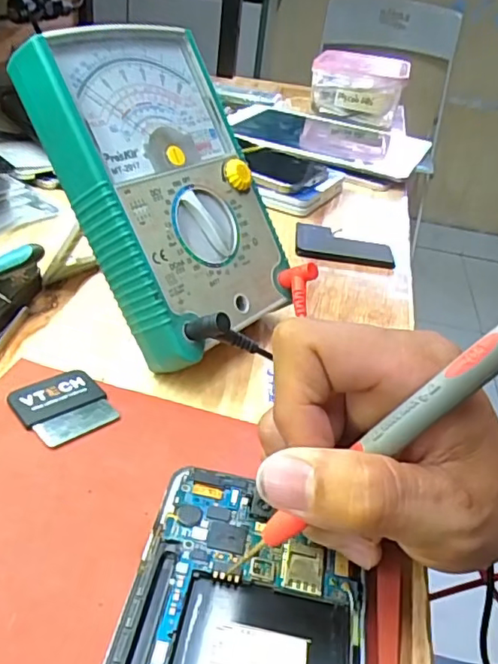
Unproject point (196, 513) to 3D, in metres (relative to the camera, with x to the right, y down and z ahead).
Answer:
(-0.020, 0.069, 0.216)

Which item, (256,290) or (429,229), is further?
(429,229)

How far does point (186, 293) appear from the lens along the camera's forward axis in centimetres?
28.5

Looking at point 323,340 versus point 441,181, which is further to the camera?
point 441,181

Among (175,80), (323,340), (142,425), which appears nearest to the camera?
(323,340)

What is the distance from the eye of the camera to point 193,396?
11.62 inches

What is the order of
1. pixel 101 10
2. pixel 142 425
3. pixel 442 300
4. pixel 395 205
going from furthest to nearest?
1. pixel 442 300
2. pixel 101 10
3. pixel 395 205
4. pixel 142 425

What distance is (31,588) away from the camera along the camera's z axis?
19.0cm

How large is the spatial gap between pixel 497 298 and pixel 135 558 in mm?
2176

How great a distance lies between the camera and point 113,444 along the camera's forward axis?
249mm

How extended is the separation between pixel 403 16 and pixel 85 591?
230.5cm

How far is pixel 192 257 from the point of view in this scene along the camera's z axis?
29.1 centimetres

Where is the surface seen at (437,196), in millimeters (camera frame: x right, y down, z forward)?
(740, -531, 2307)

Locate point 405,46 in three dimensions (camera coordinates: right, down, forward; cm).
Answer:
(57.7, -105.7, 217.8)

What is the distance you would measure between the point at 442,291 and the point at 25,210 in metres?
1.849

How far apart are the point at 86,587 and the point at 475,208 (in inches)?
98.49

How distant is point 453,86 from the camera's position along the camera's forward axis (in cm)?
193.3

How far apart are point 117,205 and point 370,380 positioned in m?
0.153

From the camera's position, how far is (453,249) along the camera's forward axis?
2.381m

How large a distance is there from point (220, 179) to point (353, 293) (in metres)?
0.142

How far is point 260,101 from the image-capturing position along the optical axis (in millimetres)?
822

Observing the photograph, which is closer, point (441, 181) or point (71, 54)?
point (71, 54)

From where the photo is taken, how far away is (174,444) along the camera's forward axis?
0.834 ft
